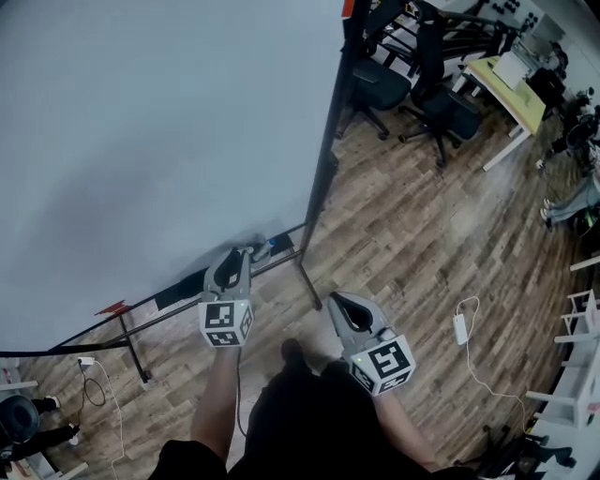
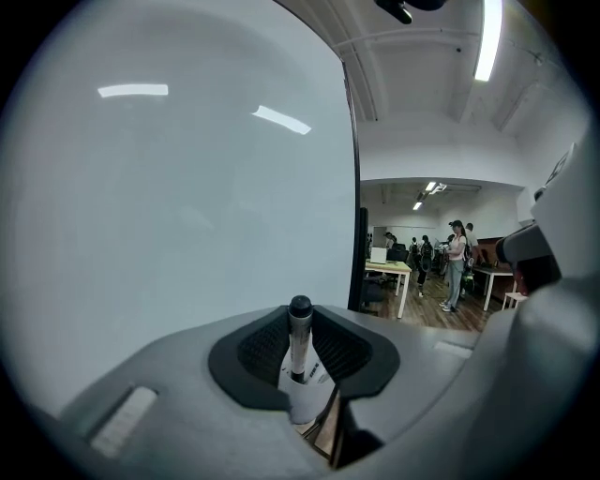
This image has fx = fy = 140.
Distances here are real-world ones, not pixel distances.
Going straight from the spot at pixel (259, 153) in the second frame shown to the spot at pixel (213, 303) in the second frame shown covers 0.147 metres.
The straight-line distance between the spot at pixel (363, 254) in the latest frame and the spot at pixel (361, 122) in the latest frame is 3.310 metres.
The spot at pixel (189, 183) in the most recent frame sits 0.087 metres from the camera.
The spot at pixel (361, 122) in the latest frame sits 2.286 metres from the camera.
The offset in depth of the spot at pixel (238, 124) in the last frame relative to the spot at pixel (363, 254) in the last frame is -0.186 metres.
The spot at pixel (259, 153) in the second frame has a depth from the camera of 0.128 metres.
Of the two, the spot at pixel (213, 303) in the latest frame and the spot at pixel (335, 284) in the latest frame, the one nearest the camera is the spot at pixel (213, 303) in the latest frame.
